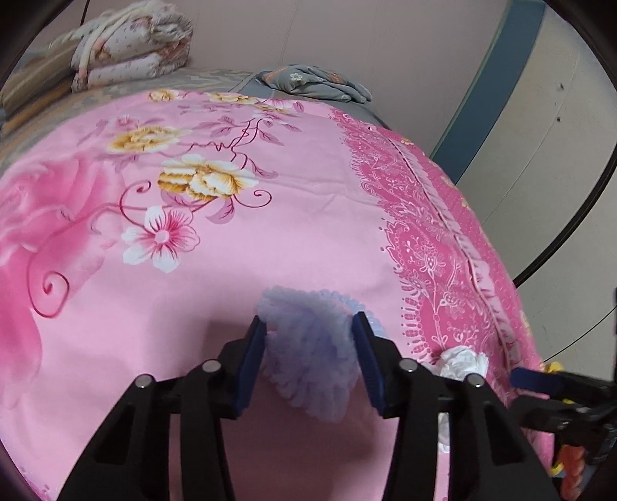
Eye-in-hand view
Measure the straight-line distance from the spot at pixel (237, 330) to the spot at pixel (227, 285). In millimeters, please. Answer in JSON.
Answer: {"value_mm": 31}
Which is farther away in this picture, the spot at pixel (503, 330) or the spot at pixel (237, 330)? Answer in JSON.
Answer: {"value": "spot at pixel (503, 330)"}
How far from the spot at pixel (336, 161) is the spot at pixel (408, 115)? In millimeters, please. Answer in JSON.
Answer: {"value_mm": 1426}
